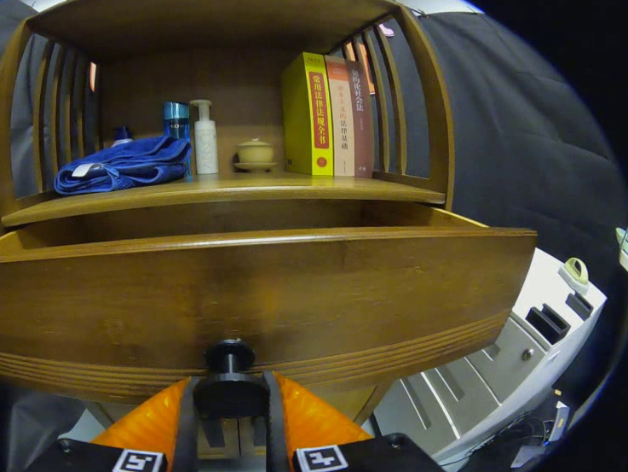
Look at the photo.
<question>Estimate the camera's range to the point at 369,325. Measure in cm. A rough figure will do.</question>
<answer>Approximately 17 centimetres</answer>
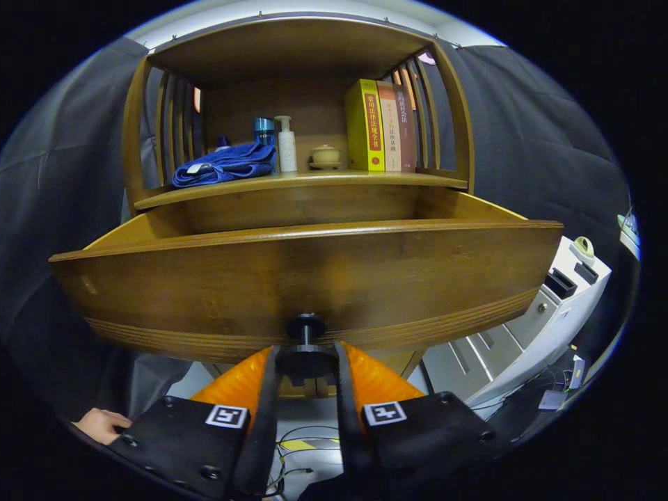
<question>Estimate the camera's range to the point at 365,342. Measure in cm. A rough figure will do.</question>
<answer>Approximately 17 centimetres</answer>
